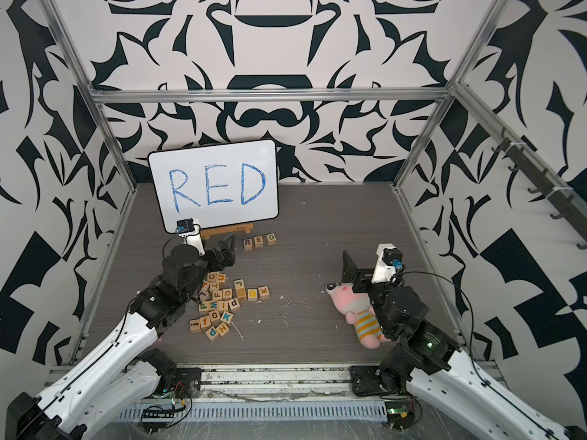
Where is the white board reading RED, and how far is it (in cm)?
(207, 187), 95.3 cm
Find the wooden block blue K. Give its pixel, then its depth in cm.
(226, 317), 84.2 cm
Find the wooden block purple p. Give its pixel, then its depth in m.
(234, 304), 0.866 m
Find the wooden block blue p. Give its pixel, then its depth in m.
(212, 332), 0.818 m
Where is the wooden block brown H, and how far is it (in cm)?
(222, 328), 81.9 cm
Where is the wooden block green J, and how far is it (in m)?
(239, 284), 0.906 m
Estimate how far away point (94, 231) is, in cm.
100.6
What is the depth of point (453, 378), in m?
0.510
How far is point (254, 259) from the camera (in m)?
1.009
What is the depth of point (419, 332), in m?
0.562
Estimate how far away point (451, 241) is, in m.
0.952
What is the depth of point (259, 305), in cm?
89.5
